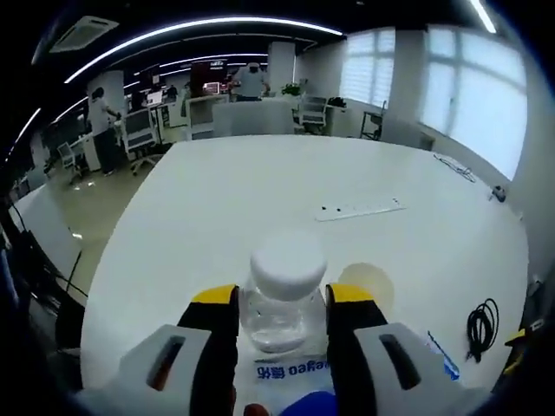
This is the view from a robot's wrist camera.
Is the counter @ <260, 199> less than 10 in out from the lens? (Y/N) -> N
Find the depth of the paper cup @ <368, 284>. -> 6.2 in
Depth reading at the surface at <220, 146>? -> 26.8 in
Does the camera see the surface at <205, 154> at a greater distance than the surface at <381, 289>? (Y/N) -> Y
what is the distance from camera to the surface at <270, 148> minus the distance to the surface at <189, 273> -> 16.8 in
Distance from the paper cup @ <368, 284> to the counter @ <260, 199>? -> 11.5 in
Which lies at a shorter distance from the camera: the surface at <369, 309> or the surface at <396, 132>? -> the surface at <369, 309>
